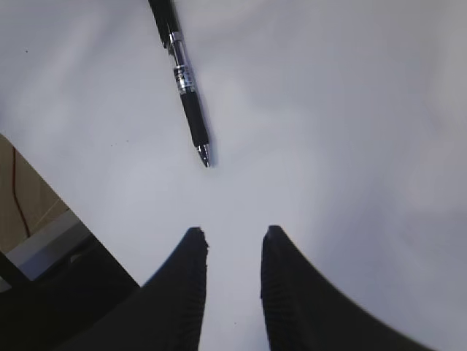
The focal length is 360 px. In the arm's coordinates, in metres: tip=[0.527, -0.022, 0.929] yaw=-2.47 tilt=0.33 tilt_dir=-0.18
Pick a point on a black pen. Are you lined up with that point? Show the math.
Black pen: at (176, 50)
Going straight down, the gripper lands at: (270, 162)
Offset right in the image ≈ -0.069 m
Offset up in the image ≈ 0.078 m
Image right, in the arm's axes = (cos(yaw), sin(yaw)) = (cos(-2.47), sin(-2.47)) = (-0.783, -0.622)
Image up, in the arm's axes = (-sin(yaw), cos(yaw)) = (0.622, -0.783)
Move = offset right × image right + offset up × image up = -0.069 × (-0.783, -0.622) + 0.078 × (0.622, -0.783) = (0.103, -0.018) m
Goal = tip + move = (0.527, -0.022) + (0.103, -0.018) = (0.630, -0.040) m
Distance to move = √(0.103² + (-0.018)²) = 0.105 m
Lined up (within 0.02 m)? 0.105 ≥ 0.02, so no
